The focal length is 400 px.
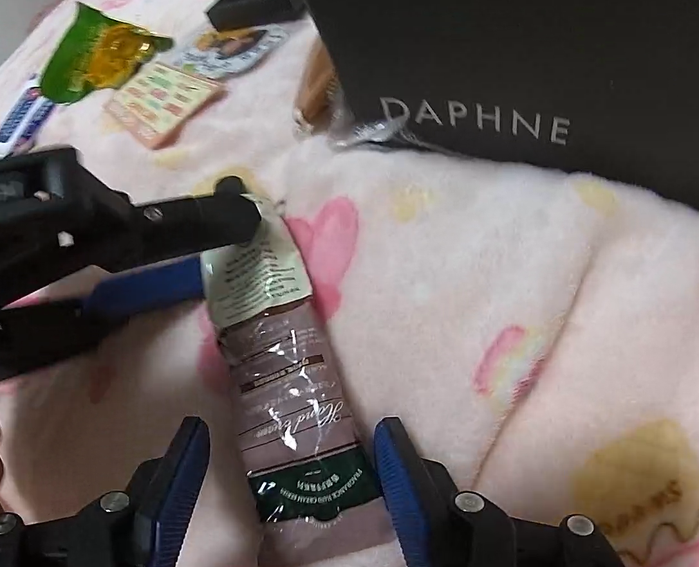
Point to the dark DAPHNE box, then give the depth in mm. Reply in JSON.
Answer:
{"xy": [541, 25], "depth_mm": 86}

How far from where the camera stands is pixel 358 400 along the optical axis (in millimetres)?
111

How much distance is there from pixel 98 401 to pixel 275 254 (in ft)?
0.320

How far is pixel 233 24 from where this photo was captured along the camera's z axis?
22.2 centimetres

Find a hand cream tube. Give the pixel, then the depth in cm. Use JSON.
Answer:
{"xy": [290, 391], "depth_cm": 11.3}

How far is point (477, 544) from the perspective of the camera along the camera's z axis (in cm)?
6.0

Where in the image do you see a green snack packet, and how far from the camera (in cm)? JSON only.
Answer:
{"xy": [97, 51], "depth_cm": 24.4}

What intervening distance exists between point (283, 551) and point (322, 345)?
6.4 cm

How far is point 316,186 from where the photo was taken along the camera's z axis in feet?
0.493

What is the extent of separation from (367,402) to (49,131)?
1.156ft

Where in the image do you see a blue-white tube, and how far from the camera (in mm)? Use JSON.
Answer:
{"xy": [20, 121], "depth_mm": 275}

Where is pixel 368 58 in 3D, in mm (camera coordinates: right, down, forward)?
(9, -78, 121)

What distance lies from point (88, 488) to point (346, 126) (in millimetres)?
183

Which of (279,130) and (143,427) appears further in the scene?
(279,130)

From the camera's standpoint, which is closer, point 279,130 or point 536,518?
point 536,518

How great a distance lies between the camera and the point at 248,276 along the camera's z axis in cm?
13.1

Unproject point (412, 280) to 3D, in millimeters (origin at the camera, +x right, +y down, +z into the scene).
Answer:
(19, -1, 121)

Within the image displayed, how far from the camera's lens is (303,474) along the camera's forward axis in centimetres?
10.2

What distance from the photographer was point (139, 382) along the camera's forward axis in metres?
0.135

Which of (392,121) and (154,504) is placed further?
(392,121)

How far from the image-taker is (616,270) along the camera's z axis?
0.104 meters
